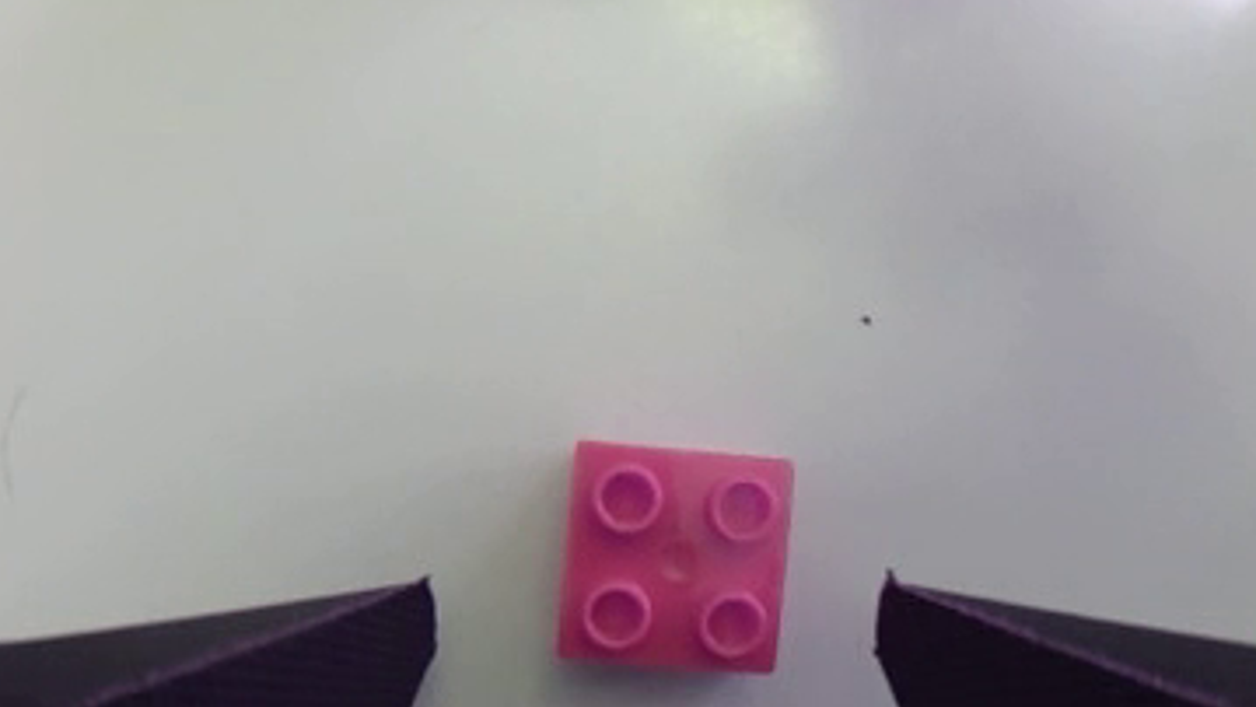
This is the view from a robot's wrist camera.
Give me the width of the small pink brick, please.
Side to side, the width of the small pink brick is about 0.031 metres.
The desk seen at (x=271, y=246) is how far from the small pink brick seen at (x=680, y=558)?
Measured point to point, the small pink brick and the desk are 0.089 metres apart.
